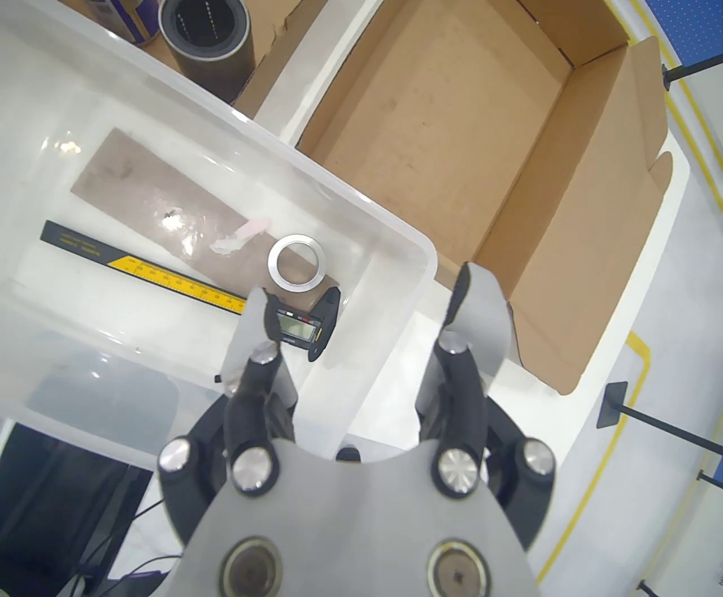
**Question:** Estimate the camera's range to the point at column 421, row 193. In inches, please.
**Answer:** 10.5 inches

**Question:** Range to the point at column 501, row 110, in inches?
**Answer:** 11.1 inches

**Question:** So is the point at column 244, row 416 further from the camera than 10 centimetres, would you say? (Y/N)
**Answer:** N

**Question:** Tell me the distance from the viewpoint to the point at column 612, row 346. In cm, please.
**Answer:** 39.7 centimetres

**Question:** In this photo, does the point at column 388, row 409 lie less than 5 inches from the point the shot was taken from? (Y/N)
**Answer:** N

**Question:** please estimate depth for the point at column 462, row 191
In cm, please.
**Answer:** 28.1 centimetres

